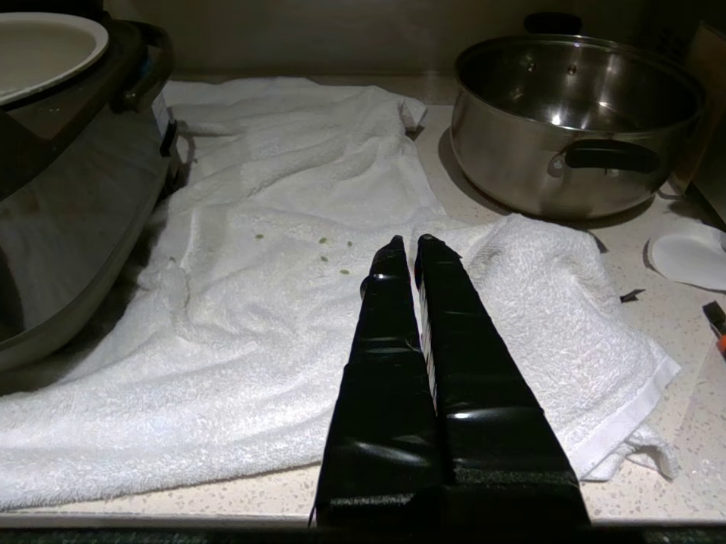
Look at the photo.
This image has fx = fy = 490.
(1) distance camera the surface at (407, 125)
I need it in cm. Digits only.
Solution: 60.8
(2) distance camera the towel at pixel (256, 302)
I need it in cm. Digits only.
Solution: 40.7
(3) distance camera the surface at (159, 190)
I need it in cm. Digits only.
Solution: 45.6
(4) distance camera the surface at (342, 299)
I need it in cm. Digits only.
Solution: 40.9
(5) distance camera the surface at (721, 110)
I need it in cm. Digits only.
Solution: 45.8
